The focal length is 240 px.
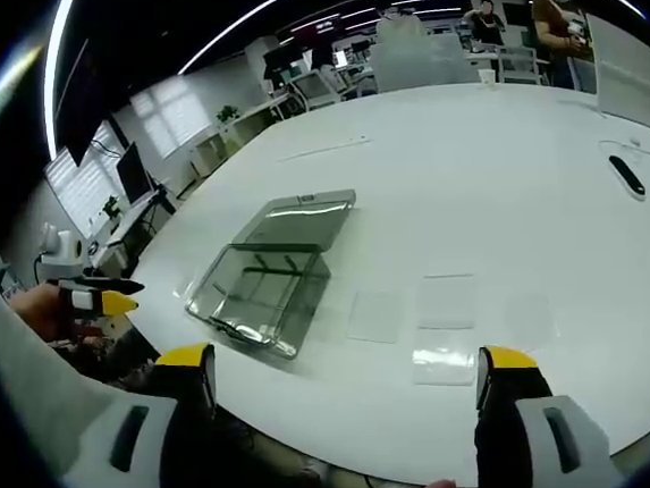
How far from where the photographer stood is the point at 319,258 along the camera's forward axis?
0.818ft

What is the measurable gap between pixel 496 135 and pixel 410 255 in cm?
35.8

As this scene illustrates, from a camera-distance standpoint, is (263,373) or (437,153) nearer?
(263,373)

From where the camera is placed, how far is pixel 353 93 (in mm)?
2185

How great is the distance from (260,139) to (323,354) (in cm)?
113.8

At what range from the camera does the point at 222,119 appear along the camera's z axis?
3940 millimetres

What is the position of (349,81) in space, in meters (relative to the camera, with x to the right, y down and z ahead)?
(0.257, -1.850, 2.248)

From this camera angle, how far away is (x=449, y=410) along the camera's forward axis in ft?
0.422

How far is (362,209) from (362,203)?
0.015m

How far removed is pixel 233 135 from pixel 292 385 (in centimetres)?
434.7

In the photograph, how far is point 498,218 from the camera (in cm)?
23.0

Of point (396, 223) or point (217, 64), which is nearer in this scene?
point (396, 223)

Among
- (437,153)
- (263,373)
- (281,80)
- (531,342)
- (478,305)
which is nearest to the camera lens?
(531,342)

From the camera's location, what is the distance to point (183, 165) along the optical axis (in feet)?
13.006

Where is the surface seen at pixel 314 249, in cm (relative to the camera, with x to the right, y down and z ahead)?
(-1.1, 0.5, 25.3)

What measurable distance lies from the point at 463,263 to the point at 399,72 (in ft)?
3.557

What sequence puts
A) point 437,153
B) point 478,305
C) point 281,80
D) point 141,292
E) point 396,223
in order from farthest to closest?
1. point 281,80
2. point 141,292
3. point 437,153
4. point 396,223
5. point 478,305

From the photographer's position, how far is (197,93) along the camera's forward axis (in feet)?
12.437

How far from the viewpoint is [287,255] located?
28.6 cm

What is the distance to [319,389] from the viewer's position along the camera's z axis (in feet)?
0.604

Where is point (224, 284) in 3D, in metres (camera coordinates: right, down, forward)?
(-0.147, 0.058, 0.321)

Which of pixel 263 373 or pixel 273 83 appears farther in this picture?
pixel 273 83

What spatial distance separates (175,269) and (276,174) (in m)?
0.343
